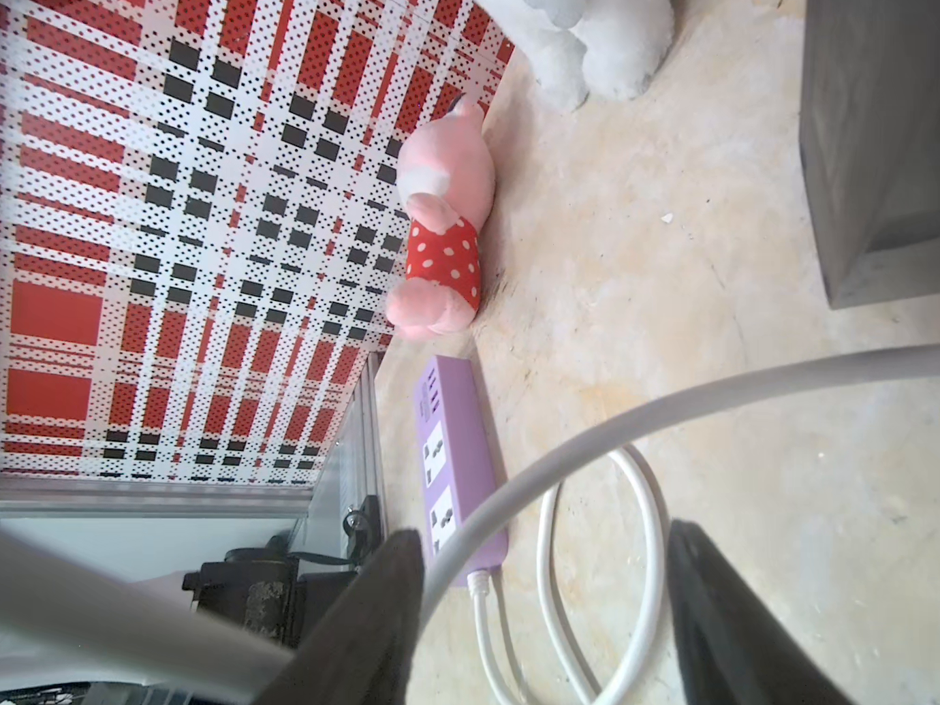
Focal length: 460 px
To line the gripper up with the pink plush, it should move 8.1 centimetres left and 1.6 centimetres up.
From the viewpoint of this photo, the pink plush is 38.2 centimetres away.
